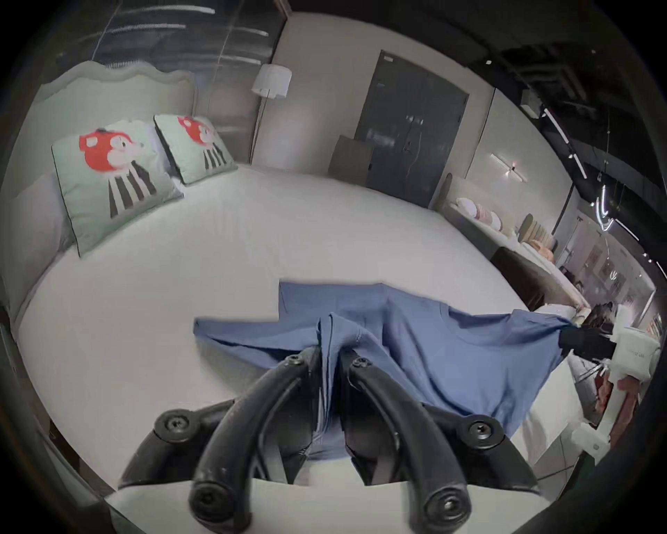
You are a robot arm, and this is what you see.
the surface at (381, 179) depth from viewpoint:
9 feet
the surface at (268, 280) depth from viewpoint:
1 foot
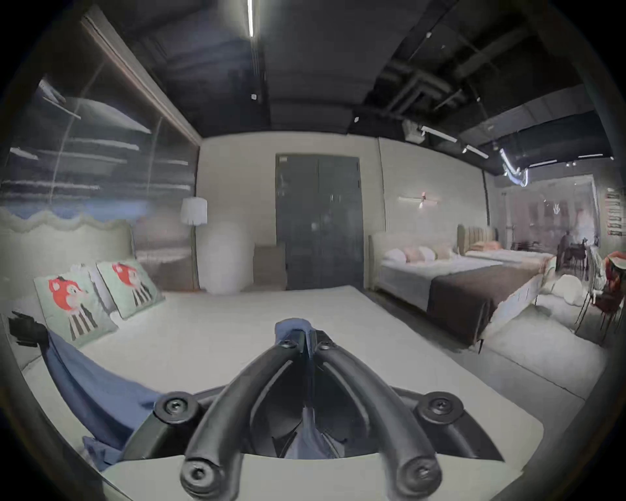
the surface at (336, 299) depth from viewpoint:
4 feet
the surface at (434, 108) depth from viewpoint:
8 feet
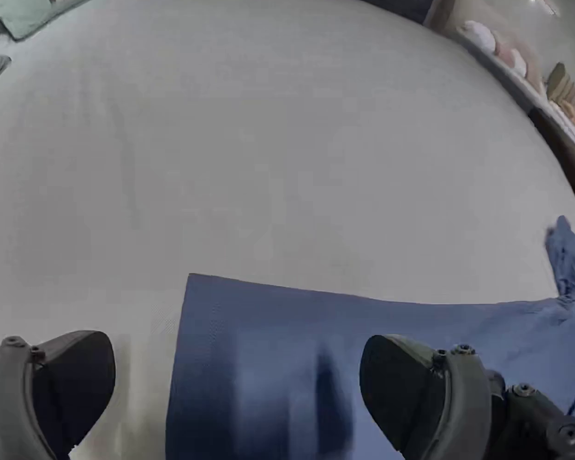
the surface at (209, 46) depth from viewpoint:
1 foot
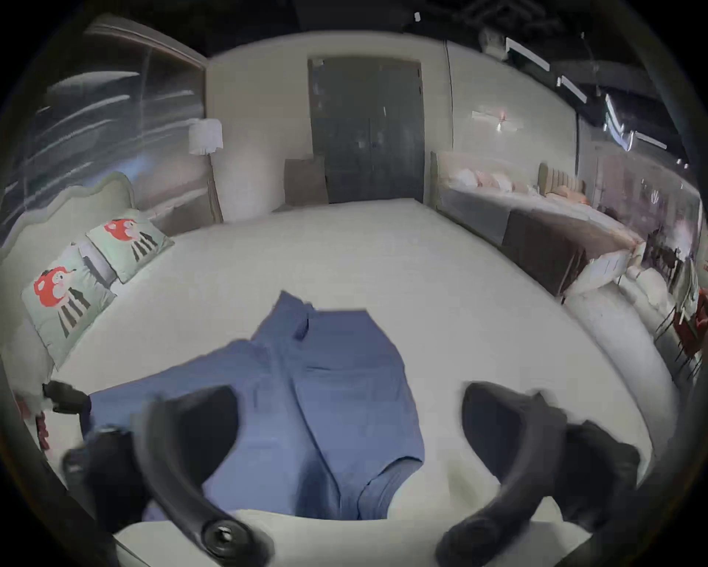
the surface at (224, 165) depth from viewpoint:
7 feet
